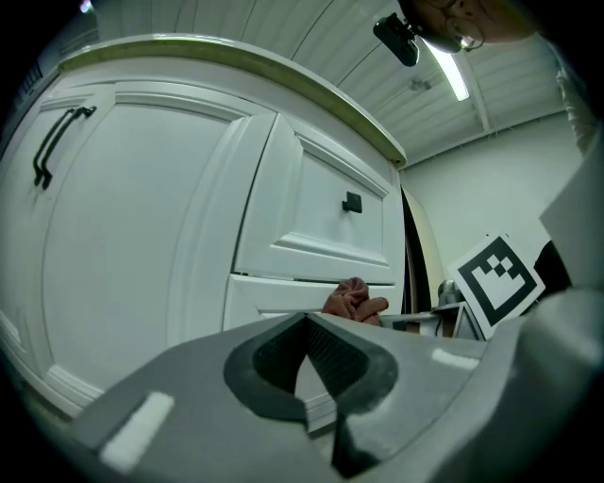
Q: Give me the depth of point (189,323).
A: 0.095 m
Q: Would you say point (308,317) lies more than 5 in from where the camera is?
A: nope
